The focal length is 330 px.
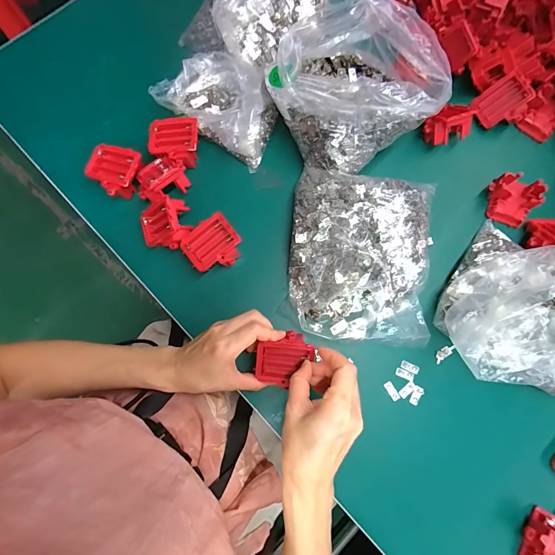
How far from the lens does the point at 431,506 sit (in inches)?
15.68

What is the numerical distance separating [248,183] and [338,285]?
191mm

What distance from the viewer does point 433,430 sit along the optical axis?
42.1 cm

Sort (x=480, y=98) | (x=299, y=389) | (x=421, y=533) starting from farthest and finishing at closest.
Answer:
1. (x=480, y=98)
2. (x=421, y=533)
3. (x=299, y=389)

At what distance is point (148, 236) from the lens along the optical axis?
0.426m

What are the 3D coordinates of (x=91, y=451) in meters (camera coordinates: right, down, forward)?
(-0.154, 0.144, 0.270)

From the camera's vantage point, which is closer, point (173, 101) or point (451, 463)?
point (451, 463)

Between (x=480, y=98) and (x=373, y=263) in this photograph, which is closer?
(x=373, y=263)

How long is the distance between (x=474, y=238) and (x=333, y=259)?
0.677 feet

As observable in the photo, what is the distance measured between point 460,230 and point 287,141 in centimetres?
27.4

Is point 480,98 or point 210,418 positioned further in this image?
point 480,98

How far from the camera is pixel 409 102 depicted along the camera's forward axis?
1.185ft

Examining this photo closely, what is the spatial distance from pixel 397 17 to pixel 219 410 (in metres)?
0.479

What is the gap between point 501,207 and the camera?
1.487ft

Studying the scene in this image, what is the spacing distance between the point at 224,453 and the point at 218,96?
0.477m

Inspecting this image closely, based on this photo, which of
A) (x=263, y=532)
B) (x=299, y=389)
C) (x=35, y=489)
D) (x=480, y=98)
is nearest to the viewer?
(x=35, y=489)

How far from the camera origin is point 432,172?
48.0cm

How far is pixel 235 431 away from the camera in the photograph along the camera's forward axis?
41.2cm

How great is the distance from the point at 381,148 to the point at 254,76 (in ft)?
0.615

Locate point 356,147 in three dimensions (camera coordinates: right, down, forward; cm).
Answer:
(10.0, -16.5, 41.3)

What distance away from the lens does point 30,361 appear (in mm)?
367

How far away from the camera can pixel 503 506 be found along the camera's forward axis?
38.6cm

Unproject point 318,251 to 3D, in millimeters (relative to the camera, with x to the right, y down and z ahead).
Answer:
(51, -32, 410)
